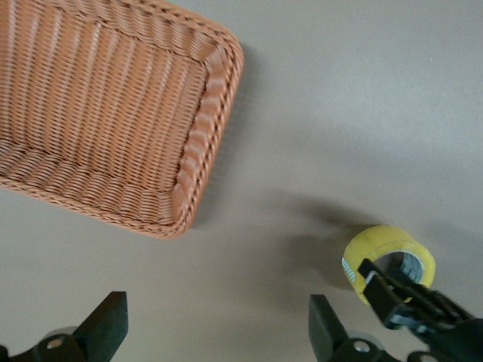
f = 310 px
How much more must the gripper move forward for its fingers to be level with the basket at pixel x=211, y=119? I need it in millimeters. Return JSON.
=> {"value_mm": 183}
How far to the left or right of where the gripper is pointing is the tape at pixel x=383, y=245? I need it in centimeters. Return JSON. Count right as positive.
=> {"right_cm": 20.0}
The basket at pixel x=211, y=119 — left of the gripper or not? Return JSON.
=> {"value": true}
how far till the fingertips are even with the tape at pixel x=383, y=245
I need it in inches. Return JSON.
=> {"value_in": 9.4}
